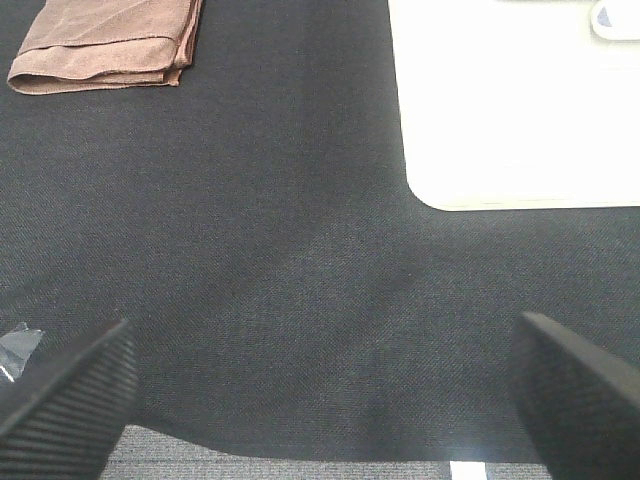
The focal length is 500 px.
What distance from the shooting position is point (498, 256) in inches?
14.79

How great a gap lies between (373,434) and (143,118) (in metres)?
0.342

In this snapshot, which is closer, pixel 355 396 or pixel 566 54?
pixel 355 396

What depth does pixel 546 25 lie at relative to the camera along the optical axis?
0.442 meters

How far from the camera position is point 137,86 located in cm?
49.4

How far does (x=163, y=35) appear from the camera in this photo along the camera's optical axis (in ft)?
1.659

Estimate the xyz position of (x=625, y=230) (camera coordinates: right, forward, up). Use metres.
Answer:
(0.228, 0.377, -0.006)

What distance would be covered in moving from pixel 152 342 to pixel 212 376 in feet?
0.166

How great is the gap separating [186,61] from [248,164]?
0.146 m

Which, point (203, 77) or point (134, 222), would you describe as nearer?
point (134, 222)

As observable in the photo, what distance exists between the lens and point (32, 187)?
1.410 feet

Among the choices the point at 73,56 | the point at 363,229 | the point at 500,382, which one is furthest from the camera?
the point at 73,56

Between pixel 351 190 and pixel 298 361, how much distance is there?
14.9 centimetres

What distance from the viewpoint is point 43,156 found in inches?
17.69

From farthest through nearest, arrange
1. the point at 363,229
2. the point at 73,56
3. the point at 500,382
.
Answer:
the point at 73,56 > the point at 363,229 > the point at 500,382

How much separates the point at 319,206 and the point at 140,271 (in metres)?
0.147

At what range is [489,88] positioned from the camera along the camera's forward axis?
427 millimetres

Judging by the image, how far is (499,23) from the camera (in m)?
0.449

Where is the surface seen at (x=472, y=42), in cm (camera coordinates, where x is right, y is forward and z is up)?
(13.5, 44.5, 15.9)

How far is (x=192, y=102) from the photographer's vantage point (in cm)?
48.1

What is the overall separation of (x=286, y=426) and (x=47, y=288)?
20.7cm

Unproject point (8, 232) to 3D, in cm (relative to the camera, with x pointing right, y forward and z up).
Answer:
(-25.0, 40.6, -0.8)
